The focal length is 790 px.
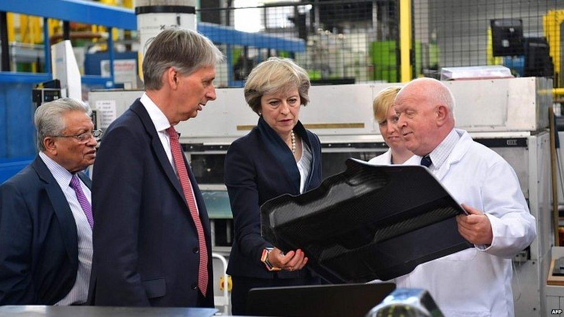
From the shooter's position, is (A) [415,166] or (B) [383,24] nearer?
(A) [415,166]

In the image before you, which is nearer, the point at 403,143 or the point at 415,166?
the point at 415,166

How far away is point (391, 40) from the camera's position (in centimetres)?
783

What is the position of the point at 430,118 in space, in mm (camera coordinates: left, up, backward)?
(-513, 137, -2736)

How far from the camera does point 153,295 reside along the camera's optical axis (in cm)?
245

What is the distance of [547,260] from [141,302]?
10.8ft

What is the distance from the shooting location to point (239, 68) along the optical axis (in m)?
10.9

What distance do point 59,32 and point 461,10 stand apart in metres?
8.03

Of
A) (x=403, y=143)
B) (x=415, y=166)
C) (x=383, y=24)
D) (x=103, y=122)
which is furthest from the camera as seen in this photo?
(x=383, y=24)

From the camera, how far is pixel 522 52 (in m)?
6.73

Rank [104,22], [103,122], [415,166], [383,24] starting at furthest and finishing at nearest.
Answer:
[104,22] → [383,24] → [103,122] → [415,166]

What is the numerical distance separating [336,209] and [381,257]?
36 cm

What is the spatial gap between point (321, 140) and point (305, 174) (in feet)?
5.45

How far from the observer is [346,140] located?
484cm

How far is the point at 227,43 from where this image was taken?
24.9 feet

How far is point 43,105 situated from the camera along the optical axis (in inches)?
134

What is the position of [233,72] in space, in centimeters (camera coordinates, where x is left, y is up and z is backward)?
(61, 108, -998)

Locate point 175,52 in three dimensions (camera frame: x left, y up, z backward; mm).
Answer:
(342, 341, -2562)

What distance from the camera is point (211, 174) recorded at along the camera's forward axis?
5129mm

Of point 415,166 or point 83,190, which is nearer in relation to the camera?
point 415,166

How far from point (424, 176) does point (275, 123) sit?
4.15 ft

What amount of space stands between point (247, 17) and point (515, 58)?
2.50m

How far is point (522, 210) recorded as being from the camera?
2656mm
